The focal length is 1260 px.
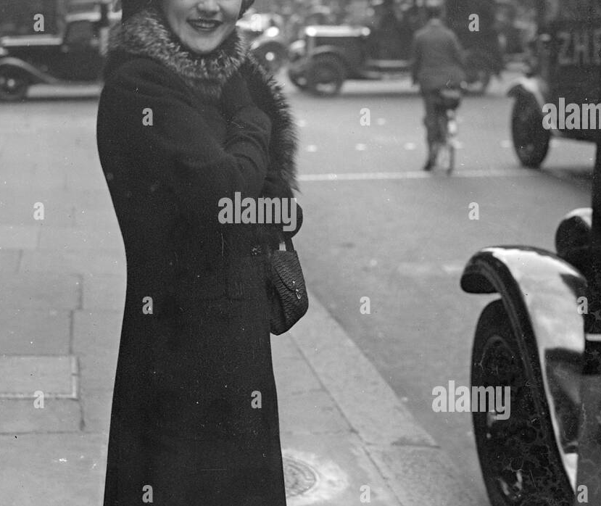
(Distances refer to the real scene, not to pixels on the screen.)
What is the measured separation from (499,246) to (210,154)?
1.45 meters

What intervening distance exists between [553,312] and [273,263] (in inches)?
39.1

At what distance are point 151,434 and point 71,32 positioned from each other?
3.72 feet

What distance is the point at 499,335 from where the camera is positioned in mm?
3749

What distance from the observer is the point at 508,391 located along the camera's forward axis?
12.3ft

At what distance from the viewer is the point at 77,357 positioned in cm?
395

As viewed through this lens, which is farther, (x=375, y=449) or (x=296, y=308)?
(x=375, y=449)

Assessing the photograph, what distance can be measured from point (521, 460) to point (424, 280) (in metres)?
4.21

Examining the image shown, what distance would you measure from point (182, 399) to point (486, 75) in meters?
4.46

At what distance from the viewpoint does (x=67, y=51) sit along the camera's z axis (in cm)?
392

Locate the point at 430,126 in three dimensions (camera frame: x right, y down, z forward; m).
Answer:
(0.99, -0.97, 9.68)

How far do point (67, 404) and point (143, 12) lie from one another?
6.55 feet

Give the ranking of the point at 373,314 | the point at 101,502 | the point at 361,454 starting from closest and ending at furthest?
the point at 101,502
the point at 361,454
the point at 373,314

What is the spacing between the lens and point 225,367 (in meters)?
2.73

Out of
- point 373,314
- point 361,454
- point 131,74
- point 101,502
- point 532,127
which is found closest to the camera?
point 131,74

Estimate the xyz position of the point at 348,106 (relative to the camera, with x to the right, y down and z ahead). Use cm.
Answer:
(57, -175, 1506)

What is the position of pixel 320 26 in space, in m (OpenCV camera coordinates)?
(0.16, -1.83, 10.14)

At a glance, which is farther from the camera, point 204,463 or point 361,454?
point 361,454

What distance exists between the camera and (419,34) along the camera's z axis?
15.8ft

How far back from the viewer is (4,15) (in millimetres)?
3003

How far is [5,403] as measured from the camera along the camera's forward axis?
3977 mm

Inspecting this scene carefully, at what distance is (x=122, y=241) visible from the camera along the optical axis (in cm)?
280
